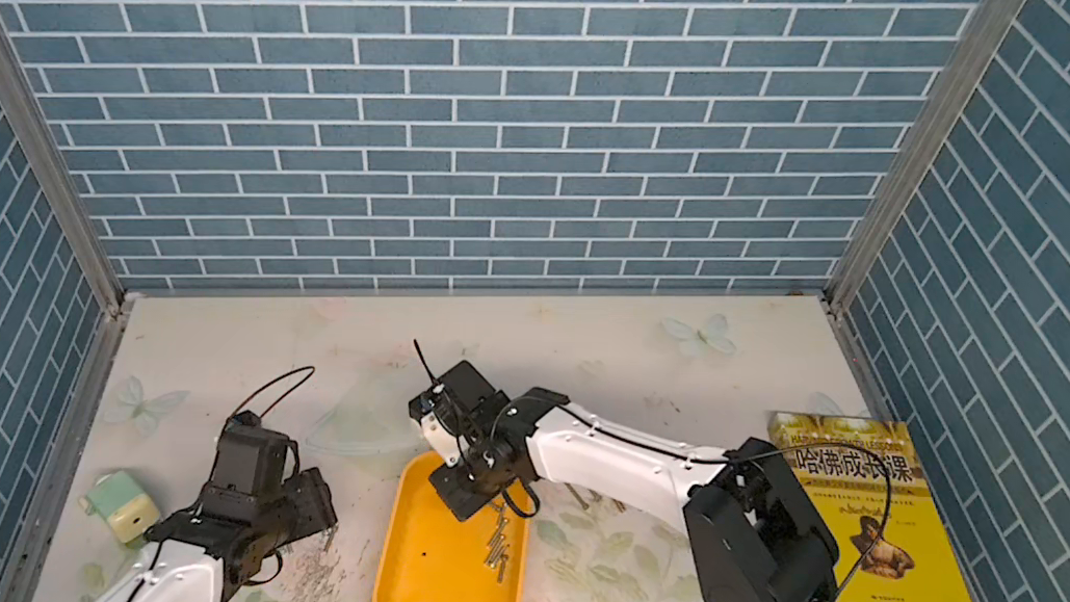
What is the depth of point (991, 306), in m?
0.937
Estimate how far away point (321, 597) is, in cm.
91.3
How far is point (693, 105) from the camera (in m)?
1.010
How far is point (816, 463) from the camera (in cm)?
99.7
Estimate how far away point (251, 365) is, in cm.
113.6
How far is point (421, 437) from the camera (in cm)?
89.4
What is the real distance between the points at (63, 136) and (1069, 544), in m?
1.315
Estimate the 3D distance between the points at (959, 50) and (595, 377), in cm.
61.1
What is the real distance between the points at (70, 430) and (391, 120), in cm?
64.6
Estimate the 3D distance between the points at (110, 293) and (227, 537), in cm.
75.6
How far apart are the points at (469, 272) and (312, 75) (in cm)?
40.5
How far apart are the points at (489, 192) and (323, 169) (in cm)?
24.2
